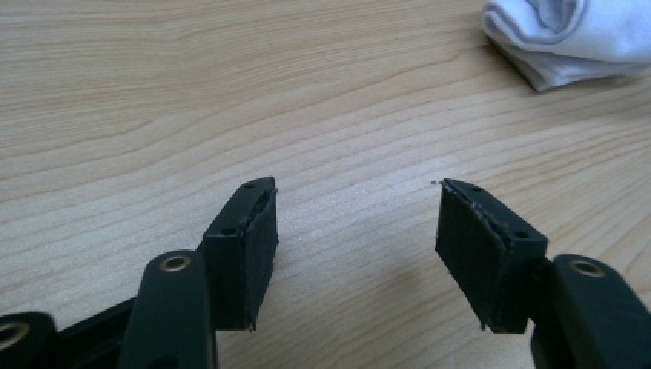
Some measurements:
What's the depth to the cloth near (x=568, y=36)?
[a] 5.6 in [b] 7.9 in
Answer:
a
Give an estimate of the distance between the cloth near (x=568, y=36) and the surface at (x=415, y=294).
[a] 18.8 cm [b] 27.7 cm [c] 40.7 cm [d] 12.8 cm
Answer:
d
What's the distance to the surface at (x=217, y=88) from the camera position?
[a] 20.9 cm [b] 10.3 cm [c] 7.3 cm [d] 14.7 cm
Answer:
d
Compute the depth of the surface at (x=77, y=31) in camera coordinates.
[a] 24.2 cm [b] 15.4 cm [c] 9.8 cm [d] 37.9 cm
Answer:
b
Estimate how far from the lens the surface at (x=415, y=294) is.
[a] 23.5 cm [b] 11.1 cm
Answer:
b
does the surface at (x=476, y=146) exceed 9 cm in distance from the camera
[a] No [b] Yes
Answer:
b
